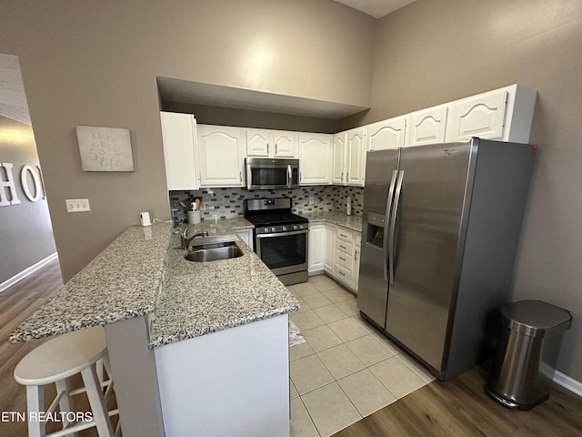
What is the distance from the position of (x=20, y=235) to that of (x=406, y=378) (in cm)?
566

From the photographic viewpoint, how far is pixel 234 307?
3.60 feet

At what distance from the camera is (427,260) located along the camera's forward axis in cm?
174

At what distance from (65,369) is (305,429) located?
4.28 feet

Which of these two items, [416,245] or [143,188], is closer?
[416,245]

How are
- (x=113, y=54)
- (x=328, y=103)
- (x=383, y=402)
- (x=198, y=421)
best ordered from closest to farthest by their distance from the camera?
(x=198, y=421) → (x=383, y=402) → (x=113, y=54) → (x=328, y=103)

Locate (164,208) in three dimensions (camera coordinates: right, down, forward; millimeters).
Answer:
(-1248, -94, 2328)

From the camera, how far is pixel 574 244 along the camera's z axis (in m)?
1.65

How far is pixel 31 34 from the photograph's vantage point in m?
1.77

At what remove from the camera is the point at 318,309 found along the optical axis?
2.74 metres

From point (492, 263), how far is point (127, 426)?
90.7 inches

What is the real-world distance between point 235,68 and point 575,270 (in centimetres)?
318

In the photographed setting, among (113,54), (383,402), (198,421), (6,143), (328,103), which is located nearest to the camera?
(198,421)

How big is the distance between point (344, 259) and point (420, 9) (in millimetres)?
2847

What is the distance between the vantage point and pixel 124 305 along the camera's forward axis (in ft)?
2.57

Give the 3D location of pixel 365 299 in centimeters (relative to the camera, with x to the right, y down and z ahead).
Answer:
(76, 82, 242)

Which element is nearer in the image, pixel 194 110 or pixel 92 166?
pixel 92 166

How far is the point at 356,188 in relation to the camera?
3.55m

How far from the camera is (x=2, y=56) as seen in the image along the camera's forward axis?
1.79 meters

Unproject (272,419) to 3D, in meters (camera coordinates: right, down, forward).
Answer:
(-0.10, 1.04, 1.22)

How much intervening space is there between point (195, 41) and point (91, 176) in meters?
1.51

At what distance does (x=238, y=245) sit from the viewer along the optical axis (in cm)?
213

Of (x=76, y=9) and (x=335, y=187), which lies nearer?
(x=76, y=9)
